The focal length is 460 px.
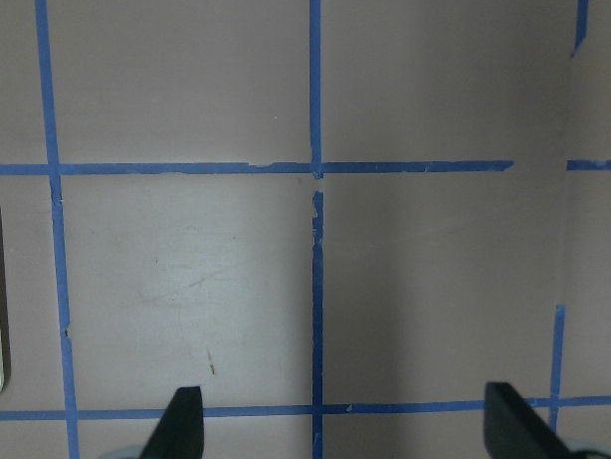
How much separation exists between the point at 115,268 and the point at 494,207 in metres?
0.366

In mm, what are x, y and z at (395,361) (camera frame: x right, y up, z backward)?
(90, -132, -461)

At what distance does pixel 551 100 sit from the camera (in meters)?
0.431

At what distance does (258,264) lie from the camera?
1.452 feet

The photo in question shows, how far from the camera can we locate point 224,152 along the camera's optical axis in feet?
1.400

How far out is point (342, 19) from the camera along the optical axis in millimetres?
415

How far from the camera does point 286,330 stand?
1.485 ft

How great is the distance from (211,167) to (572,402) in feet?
1.427

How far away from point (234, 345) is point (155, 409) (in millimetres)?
103

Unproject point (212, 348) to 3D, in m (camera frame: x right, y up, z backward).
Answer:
(-0.091, -0.117, -0.452)

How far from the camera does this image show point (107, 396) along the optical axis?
17.92 inches

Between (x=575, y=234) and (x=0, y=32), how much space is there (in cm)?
56.4

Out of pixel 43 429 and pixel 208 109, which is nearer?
pixel 208 109

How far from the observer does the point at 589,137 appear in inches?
17.22

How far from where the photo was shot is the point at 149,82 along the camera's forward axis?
41.6 cm

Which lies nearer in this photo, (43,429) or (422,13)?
(422,13)

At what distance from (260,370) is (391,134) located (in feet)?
0.858

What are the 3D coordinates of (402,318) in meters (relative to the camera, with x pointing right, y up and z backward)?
(0.096, -0.087, -0.455)

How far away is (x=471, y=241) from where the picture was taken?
447 mm

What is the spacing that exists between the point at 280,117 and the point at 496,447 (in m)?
0.342

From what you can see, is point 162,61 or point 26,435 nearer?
point 162,61
